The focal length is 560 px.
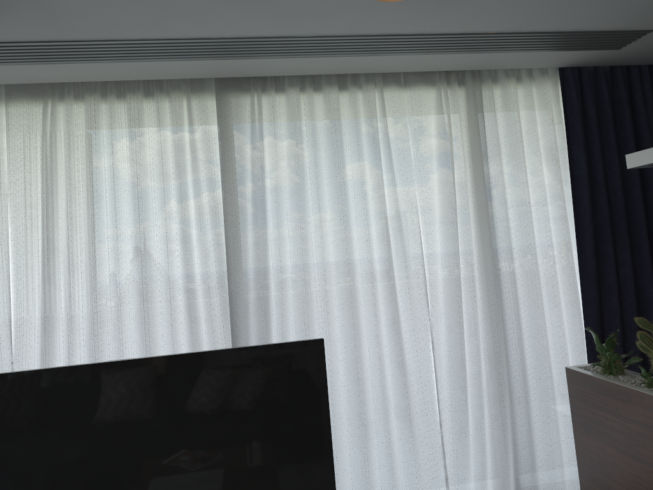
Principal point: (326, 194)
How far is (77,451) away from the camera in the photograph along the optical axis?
162cm

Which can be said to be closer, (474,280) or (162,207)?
(162,207)

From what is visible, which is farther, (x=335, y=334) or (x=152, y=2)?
(x=335, y=334)

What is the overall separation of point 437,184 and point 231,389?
6.52ft

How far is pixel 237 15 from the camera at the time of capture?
2314 millimetres

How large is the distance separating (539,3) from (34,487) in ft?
8.38

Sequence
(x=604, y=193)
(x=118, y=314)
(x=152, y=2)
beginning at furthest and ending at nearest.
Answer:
1. (x=604, y=193)
2. (x=118, y=314)
3. (x=152, y=2)

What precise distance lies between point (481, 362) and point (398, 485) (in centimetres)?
81

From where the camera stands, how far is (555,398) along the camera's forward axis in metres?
3.25

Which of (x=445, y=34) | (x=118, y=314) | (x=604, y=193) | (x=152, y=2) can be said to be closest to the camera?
(x=152, y=2)

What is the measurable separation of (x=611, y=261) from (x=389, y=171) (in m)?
1.42

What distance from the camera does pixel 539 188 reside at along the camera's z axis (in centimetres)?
338

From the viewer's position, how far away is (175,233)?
3.07 metres

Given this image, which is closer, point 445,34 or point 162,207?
point 445,34

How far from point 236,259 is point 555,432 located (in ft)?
6.71

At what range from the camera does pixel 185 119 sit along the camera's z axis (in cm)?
315

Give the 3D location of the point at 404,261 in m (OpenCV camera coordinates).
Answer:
(0.44, 0.38, 3.18)

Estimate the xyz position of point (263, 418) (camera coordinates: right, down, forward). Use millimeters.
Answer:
(-193, 678, 1710)

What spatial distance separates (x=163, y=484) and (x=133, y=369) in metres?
0.34

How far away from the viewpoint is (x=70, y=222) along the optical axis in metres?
2.96

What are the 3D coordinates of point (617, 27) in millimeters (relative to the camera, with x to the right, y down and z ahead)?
(1452, -835, 2809)

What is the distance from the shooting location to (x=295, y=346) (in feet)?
5.74

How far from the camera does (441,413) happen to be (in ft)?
10.3
